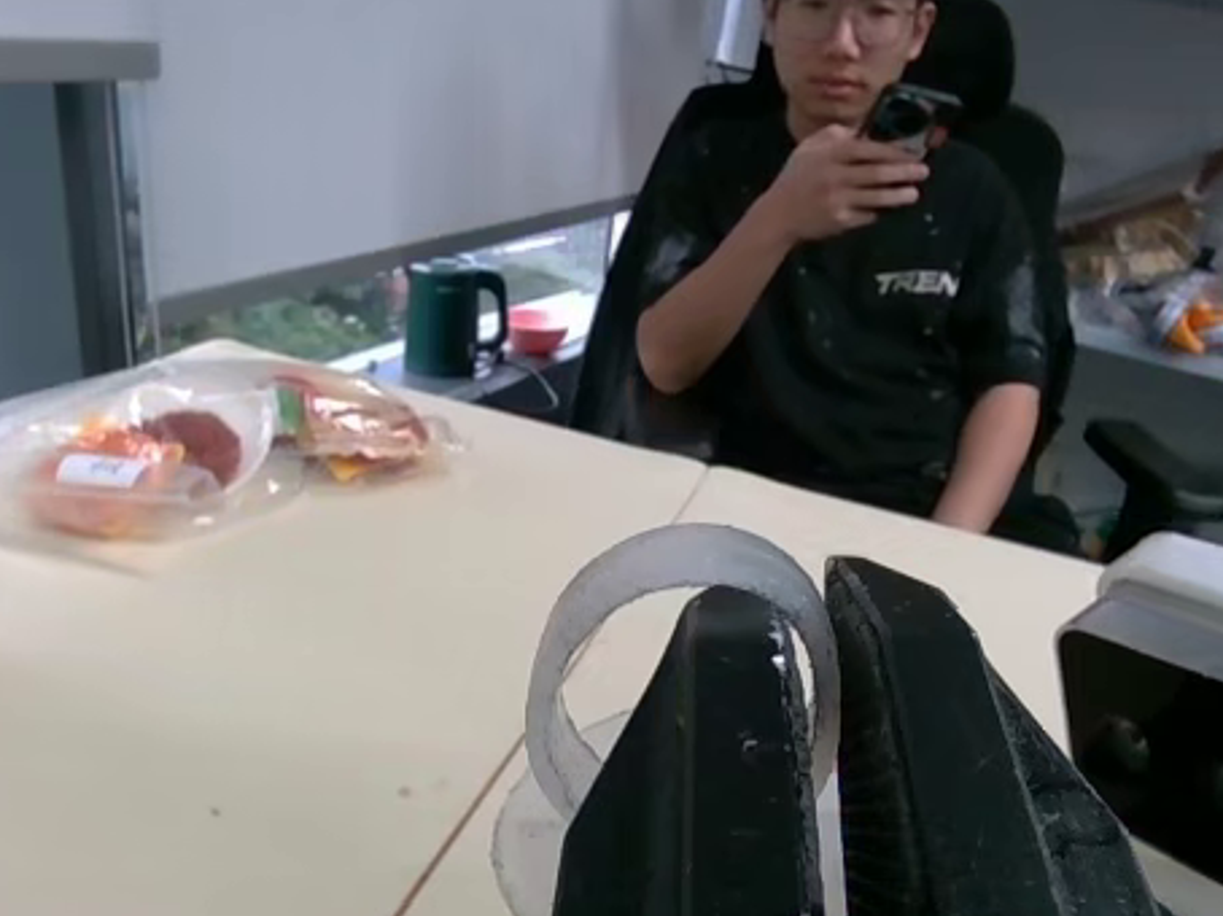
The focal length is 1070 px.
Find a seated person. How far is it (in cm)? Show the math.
Location: (847, 273)
Edges: (668, 128), (1024, 224)
Size in pixels = √((1024 − 668)² + (224 − 128)²) = 369 px
Actual size ≈ 38.3 cm
Distance from the camera = focal length × actual size / size in pixels = 1070 × 38.3 / 369 = 111.1 cm
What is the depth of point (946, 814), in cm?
6.4
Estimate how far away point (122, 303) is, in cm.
92.2
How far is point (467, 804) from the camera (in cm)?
39.7
